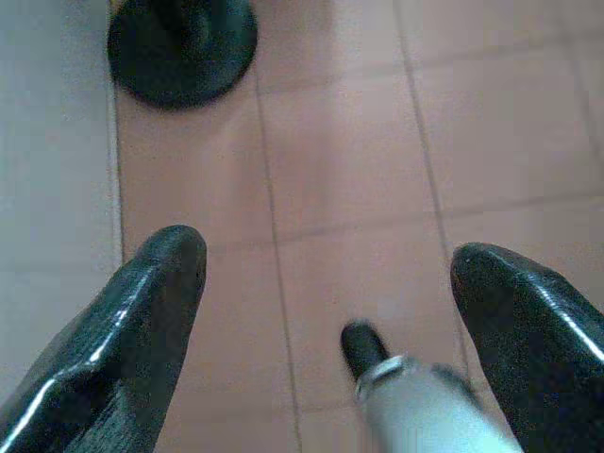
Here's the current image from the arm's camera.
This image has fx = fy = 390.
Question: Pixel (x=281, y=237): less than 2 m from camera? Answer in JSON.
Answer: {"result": true}

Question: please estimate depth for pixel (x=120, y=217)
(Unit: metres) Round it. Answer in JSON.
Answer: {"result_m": 0.69}

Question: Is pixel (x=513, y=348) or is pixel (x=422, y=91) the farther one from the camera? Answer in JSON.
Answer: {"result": "pixel (x=422, y=91)"}

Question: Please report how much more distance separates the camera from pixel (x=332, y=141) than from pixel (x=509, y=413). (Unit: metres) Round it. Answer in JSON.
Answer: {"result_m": 0.62}

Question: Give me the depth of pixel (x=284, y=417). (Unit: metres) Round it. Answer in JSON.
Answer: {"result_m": 0.64}

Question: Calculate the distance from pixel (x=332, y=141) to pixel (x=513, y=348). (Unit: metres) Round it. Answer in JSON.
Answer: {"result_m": 0.65}

